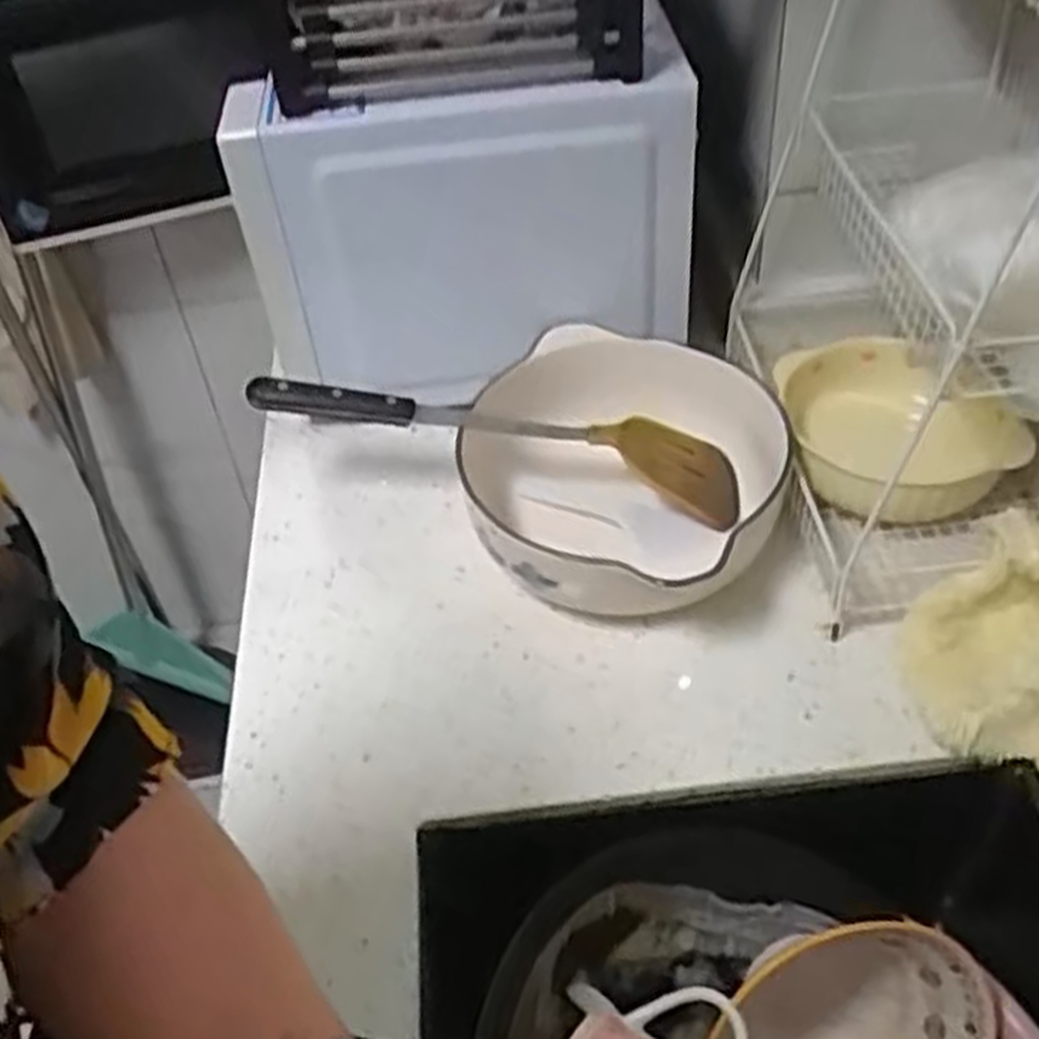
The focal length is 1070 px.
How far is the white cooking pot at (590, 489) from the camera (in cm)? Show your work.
Edges: (454, 458), (793, 458)
Actual span ≈ 24.0 cm
Span in the image = 793 - 454 = 339 px
Distance = focal length × actual span / span in the image = 1070 × 24.0 / 339 = 75.8 cm
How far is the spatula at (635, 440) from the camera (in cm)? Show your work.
Edges: (249, 380), (740, 509)
Actual span ≈ 35.7 cm
Span in the image = √((740 - 249)² + (509 - 380)²) = 508 px
Distance = focal length × actual span / span in the image = 1070 × 35.7 / 508 = 75.2 cm
